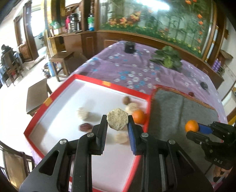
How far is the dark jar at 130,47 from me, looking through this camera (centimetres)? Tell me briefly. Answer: About 45.7 cm.
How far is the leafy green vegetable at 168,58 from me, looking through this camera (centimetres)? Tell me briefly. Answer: About 37.7 cm.
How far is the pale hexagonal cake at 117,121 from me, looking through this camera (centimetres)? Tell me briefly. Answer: About 10.5 cm.
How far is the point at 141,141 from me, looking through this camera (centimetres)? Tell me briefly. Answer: About 7.4 cm.
